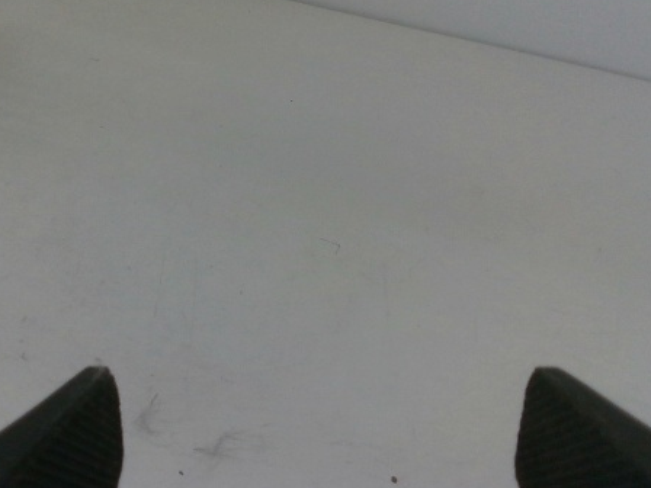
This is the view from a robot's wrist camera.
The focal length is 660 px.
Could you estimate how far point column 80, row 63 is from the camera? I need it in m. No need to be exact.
0.55 meters
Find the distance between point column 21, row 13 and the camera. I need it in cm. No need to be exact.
58 centimeters
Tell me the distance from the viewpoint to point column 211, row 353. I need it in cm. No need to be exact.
41 centimeters
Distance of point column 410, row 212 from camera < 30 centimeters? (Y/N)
N
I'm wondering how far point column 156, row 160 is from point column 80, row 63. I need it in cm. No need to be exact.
13 centimeters
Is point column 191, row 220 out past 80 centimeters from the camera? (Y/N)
N
